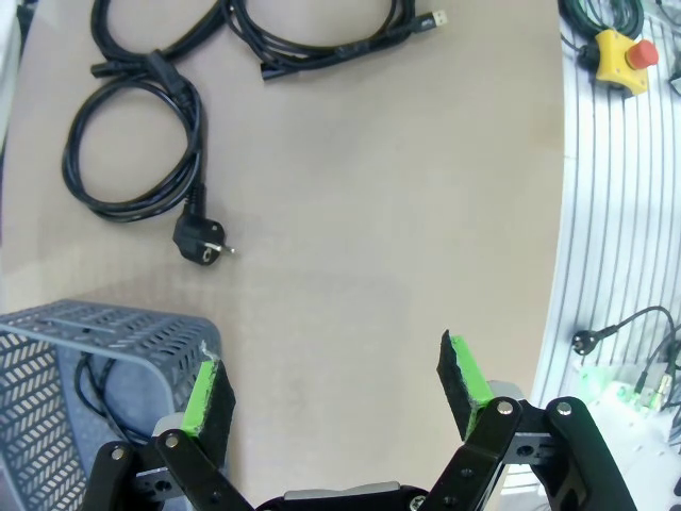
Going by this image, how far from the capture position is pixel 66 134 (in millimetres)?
309

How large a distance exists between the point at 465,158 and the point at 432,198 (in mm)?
46

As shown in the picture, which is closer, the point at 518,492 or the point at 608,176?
the point at 608,176

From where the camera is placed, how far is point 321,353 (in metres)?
0.33

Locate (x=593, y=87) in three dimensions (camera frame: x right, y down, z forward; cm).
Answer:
(36.0, -24.8, 42.9)

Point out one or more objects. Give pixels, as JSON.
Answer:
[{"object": "dark cord", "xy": [94, 388]}]

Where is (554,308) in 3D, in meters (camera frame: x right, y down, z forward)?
(0.293, 0.064, 0.473)

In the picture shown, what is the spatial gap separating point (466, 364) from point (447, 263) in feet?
0.69

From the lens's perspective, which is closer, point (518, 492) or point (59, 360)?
point (59, 360)

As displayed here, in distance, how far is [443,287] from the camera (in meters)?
0.32

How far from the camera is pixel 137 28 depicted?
0.967 feet

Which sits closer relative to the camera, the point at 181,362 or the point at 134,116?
the point at 181,362

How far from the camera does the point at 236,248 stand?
322mm

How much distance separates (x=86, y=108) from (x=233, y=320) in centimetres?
25.5

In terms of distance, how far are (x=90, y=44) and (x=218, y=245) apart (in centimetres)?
26.9

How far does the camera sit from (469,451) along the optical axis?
0.08 meters

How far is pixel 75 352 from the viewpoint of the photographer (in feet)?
1.10

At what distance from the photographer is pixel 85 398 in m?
0.33
